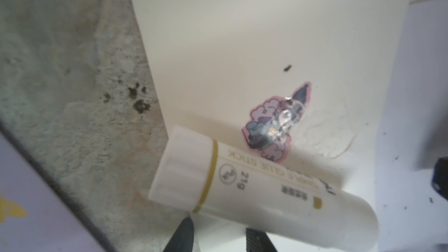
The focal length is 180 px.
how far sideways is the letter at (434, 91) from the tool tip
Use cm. Right: 9.6 centimeters
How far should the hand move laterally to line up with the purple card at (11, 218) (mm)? Left: 97 millimeters
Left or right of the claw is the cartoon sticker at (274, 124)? Right
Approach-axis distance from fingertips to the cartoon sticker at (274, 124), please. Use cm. 1.0 centimeters
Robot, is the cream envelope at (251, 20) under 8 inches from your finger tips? Yes
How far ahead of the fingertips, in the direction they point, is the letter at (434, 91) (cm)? 1.6 centimeters
